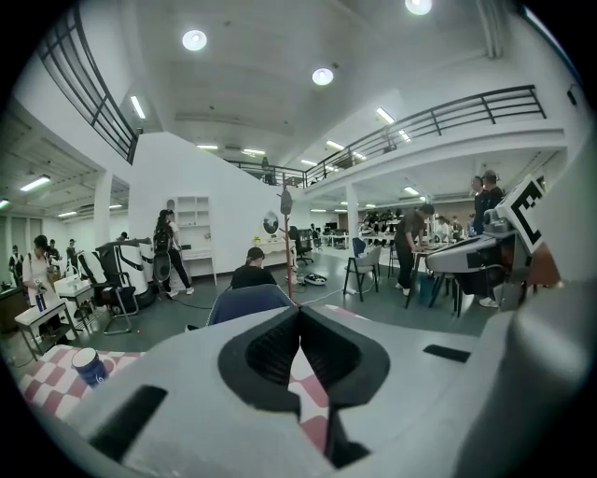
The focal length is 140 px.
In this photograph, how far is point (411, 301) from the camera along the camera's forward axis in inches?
62.19

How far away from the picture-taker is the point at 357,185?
164.10 inches

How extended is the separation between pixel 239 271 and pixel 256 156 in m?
7.843

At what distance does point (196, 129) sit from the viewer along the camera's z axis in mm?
4558

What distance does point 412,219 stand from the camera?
1.675 m

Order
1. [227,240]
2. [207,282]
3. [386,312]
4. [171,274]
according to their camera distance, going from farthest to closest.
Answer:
1. [227,240]
2. [207,282]
3. [171,274]
4. [386,312]

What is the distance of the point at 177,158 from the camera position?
234.2 centimetres

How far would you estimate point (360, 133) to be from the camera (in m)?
5.153

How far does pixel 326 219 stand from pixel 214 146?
6773 millimetres

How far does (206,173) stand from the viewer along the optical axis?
9.003ft

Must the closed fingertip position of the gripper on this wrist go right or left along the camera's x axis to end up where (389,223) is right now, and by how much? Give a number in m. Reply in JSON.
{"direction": "right", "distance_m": 2.310}

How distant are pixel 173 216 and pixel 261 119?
525.9 cm

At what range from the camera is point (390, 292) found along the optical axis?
76.22 inches

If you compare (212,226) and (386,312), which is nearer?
(386,312)

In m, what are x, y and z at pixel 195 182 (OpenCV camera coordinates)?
(-2.311, -1.248, 2.618)

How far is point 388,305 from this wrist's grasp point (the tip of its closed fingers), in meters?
2.087

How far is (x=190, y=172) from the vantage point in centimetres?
254.1

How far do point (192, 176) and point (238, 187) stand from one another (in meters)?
1.099

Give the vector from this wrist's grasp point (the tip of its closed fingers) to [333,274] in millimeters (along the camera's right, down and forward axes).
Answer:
(764, 767, 2930)

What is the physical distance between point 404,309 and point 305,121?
677.2cm

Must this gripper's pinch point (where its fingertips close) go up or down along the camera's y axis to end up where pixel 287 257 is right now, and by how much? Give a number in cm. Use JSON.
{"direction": "down", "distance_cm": 16.6}

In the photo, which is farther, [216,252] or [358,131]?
[358,131]

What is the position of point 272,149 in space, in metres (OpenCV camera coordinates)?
(-1.447, -4.931, 7.035)

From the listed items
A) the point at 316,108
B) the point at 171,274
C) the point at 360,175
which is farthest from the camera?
the point at 316,108

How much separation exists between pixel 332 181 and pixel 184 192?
429.7 cm

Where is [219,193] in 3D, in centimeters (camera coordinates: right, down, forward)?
(-184.2, -103.8, 295.2)

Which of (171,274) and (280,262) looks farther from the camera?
(280,262)
